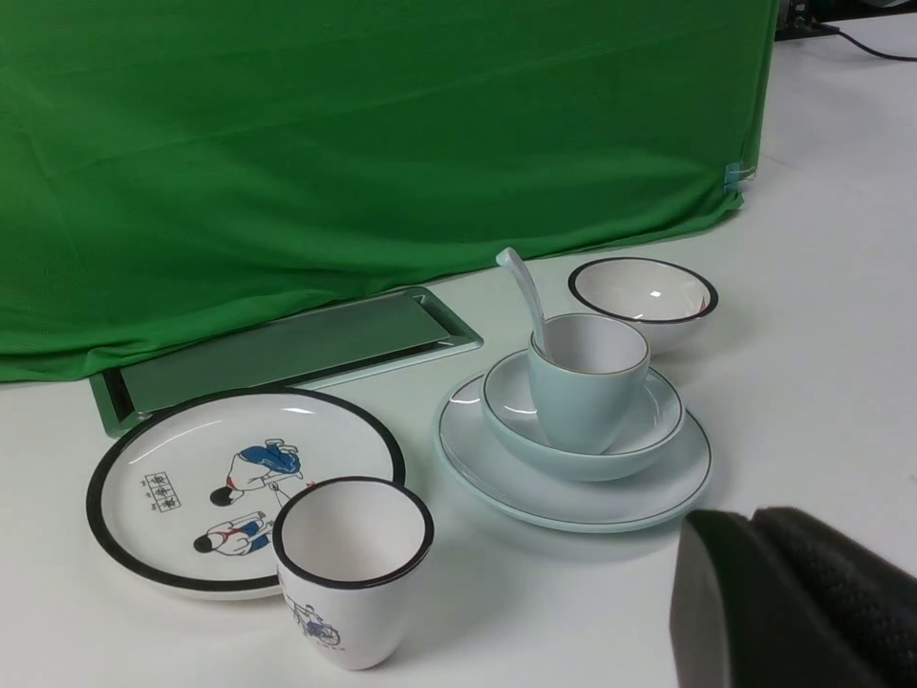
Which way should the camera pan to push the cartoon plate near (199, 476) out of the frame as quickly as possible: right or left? right
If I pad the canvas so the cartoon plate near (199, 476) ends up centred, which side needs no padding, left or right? right
